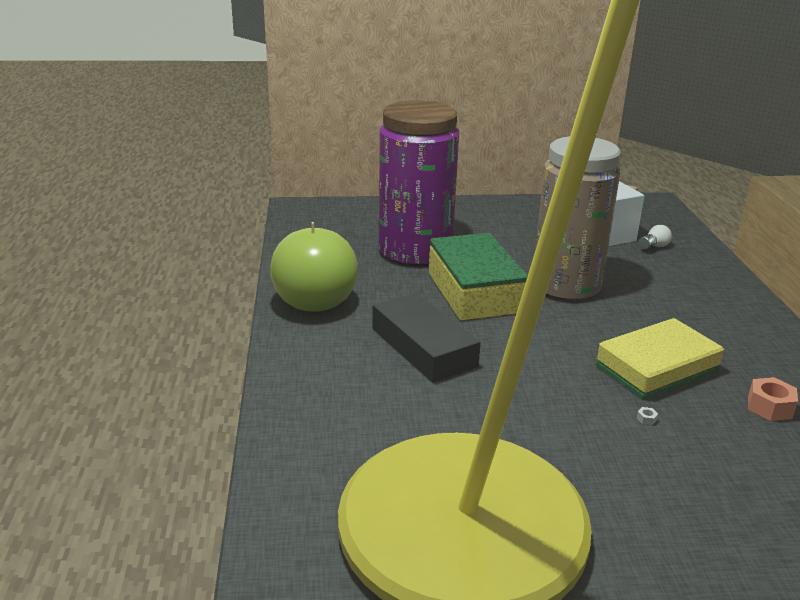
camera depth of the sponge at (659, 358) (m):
0.652
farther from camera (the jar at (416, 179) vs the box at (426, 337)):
jar
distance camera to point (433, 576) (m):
0.460
